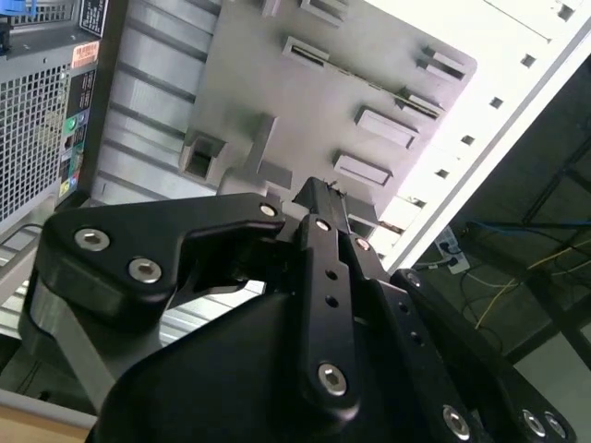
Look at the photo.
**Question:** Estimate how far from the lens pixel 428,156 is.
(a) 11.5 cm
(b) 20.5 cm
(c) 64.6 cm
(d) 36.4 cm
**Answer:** d

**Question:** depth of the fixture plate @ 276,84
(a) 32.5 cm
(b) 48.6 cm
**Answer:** a

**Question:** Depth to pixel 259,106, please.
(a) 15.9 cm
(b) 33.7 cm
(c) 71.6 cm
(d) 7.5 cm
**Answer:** b

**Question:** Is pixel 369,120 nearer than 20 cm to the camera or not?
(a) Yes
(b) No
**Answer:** b

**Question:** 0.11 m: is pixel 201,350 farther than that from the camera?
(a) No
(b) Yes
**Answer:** a

